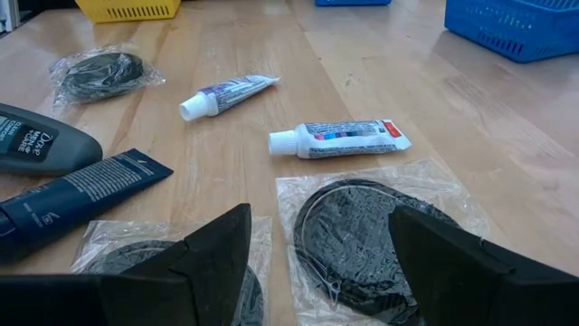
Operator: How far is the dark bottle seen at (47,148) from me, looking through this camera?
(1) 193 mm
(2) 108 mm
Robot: (1) 193 mm
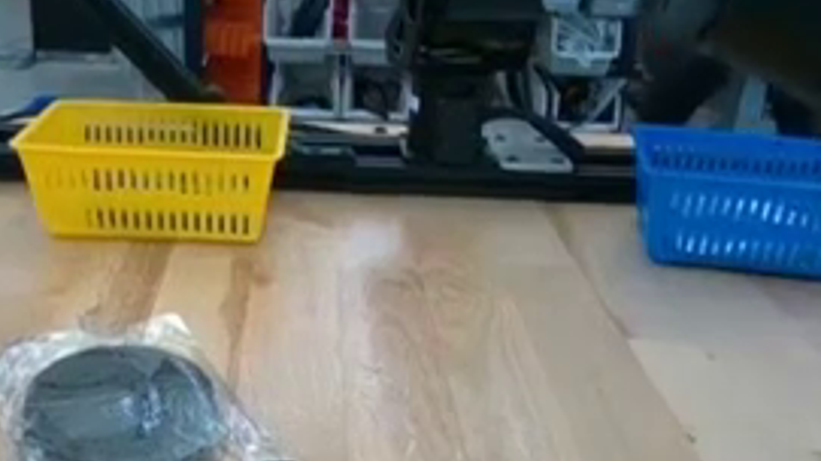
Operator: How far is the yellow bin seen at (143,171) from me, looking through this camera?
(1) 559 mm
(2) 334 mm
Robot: (1) 559 mm
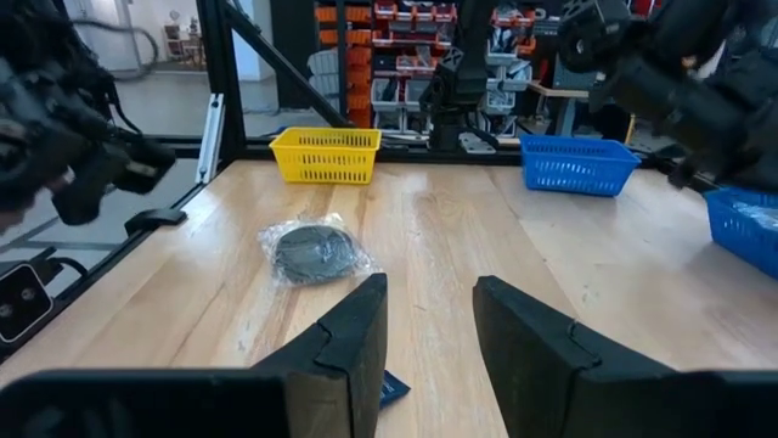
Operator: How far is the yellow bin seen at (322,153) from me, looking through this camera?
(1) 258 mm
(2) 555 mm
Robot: (2) 555 mm
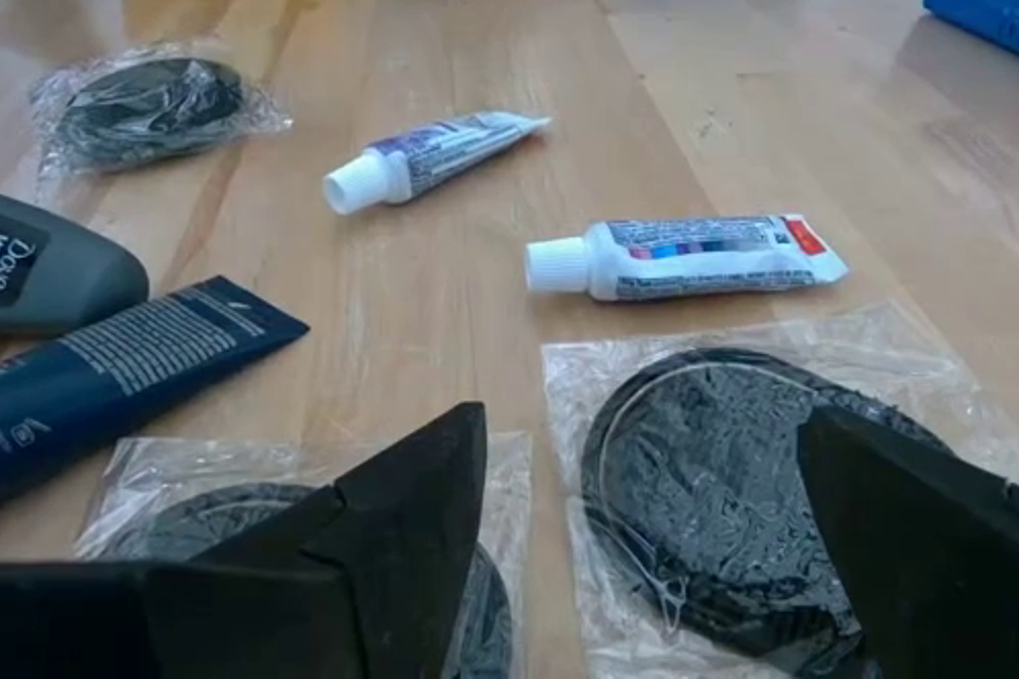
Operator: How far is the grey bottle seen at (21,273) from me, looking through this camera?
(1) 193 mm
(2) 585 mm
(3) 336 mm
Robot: (1) 193 mm
